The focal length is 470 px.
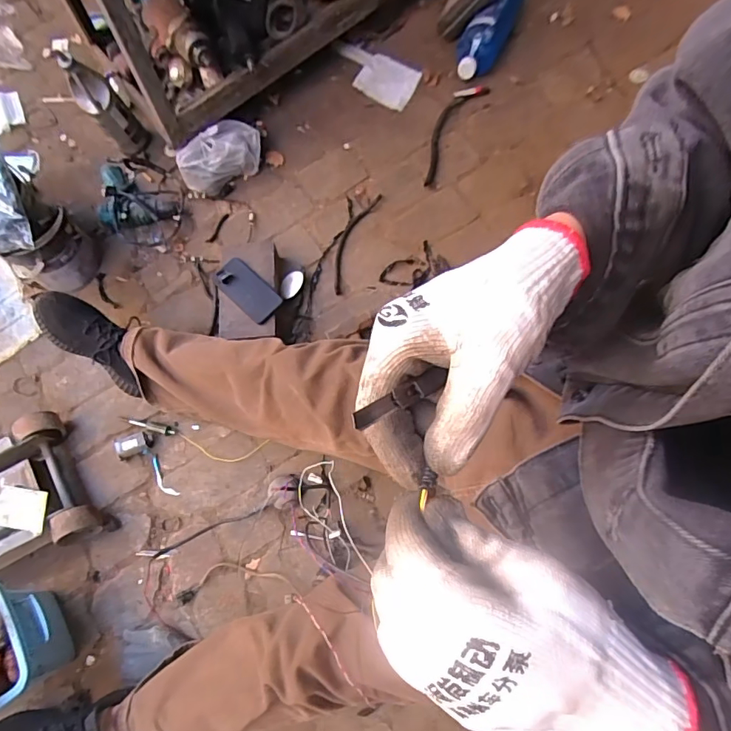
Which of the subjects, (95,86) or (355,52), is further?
(355,52)

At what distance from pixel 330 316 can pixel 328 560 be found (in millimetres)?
499

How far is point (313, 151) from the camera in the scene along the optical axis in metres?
1.16

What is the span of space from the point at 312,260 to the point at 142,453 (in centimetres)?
54.4

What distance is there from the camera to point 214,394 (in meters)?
0.80

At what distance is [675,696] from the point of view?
18.9cm

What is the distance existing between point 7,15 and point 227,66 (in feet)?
2.13

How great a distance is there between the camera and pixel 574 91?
4.189ft

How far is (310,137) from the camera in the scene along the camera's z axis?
1175 mm

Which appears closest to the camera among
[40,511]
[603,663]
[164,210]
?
[603,663]

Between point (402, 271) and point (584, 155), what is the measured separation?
75.9 centimetres

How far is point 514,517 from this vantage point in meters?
0.42

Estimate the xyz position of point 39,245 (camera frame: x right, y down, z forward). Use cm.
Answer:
(-61.8, -21.7, 88.3)

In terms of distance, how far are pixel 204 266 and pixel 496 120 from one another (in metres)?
0.76

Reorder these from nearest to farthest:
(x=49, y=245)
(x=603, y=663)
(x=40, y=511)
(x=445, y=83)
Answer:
(x=603, y=663)
(x=40, y=511)
(x=49, y=245)
(x=445, y=83)

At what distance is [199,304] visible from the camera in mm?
1018

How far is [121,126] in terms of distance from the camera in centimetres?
104.4

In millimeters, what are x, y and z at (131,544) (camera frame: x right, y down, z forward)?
(-458, 351, 837)

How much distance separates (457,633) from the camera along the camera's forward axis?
17.8 cm

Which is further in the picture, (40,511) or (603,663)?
(40,511)

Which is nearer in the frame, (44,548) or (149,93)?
(44,548)

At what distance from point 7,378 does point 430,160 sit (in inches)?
41.22

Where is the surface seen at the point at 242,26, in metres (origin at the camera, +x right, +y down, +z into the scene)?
(-0.262, -0.678, 1.062)
